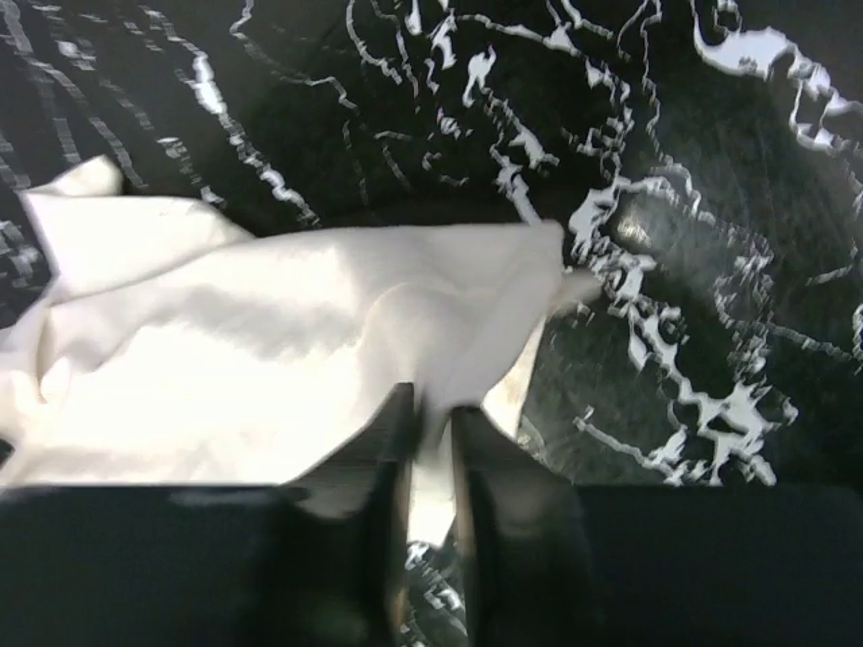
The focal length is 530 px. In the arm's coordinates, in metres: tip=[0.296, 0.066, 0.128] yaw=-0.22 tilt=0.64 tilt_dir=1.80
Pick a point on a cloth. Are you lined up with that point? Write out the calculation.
Cloth: at (190, 349)
Where the gripper would land if it went straight down: (506, 300)
Error right in the picture ~ -0.149 m
Error up in the picture ~ -0.024 m
Picture right, in the arm's axes = (cos(yaw), sin(yaw)) = (cos(-0.22), sin(-0.22)) = (0.976, -0.218)
Picture up, in the arm's axes = (-sin(yaw), cos(yaw)) = (0.218, 0.976)
Move = error right * picture right + error up * picture up = -0.149 * (0.976, -0.218) + (-0.024) * (0.218, 0.976) = (-0.151, 0.009) m
New position = tip + move = (0.296, 0.066) + (-0.151, 0.009) = (0.145, 0.075) m
Distance to move = sqrt((-0.151)**2 + 0.009**2) = 0.151 m
Lined up (within 0.02 m)? 0.151 >= 0.02, so no
